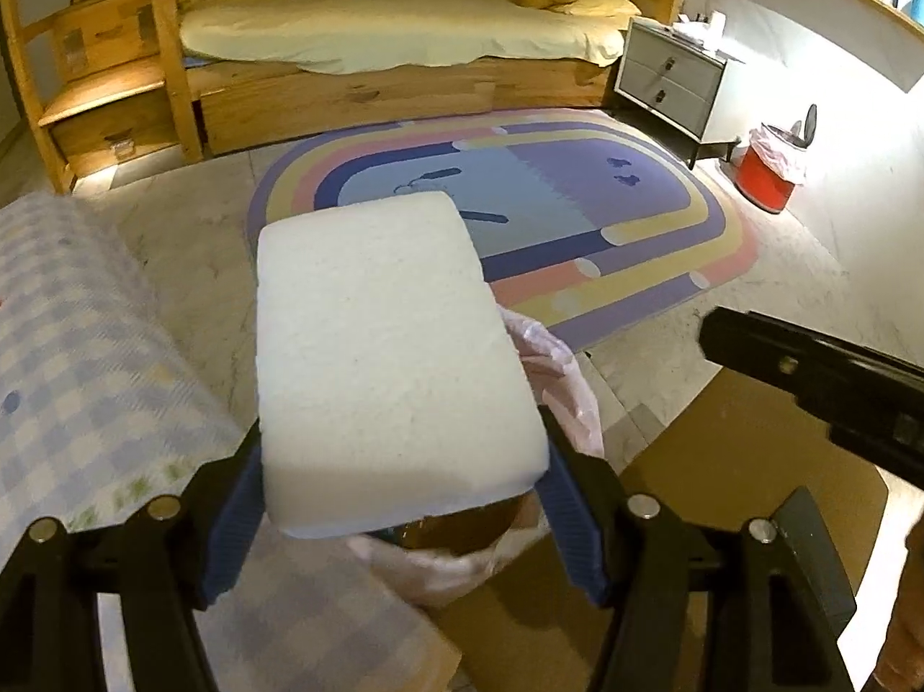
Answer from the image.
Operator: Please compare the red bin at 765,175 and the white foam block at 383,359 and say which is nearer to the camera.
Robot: I'd say the white foam block.
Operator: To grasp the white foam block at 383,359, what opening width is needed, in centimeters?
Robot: Maybe 6.8 cm.
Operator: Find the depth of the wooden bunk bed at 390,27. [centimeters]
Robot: Roughly 107.1 cm.
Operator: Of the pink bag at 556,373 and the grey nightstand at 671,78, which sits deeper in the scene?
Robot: The grey nightstand is further away.
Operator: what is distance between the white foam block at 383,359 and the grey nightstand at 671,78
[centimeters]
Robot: ~166.4 cm
